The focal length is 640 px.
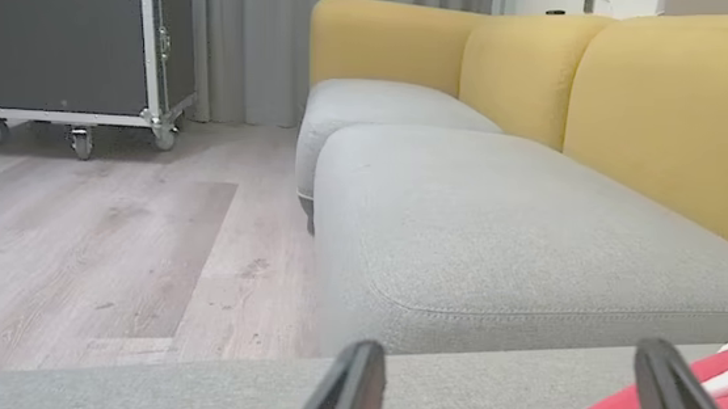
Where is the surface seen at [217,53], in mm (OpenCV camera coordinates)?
(-692, -728, 3536)

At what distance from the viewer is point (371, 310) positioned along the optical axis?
628 millimetres

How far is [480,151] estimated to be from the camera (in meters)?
1.24

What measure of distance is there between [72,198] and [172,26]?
0.96m

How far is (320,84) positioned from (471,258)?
2.10 m

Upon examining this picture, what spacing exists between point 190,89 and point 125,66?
0.79m

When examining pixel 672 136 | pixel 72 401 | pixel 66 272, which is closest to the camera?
pixel 72 401

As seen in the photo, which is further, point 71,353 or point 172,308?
point 172,308

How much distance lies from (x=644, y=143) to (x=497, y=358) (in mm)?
932

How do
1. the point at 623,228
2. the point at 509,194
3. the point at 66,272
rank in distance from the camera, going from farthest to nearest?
the point at 66,272, the point at 509,194, the point at 623,228

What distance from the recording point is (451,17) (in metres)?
2.77

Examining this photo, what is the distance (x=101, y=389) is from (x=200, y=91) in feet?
10.88

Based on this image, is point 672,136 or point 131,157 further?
point 131,157

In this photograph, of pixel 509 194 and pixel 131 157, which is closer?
pixel 509 194

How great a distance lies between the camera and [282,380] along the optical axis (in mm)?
387

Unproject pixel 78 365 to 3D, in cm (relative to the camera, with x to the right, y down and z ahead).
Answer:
(-46.0, 26.7, 113.2)

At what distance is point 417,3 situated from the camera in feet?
11.61

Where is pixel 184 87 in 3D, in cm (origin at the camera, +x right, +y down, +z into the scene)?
(-73.1, -47.8, 303.3)

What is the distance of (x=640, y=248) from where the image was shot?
2.334 ft

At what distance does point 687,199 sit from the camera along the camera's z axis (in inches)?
40.43

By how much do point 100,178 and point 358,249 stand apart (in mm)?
1731

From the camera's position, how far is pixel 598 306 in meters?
0.61

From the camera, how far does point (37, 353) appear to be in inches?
45.67
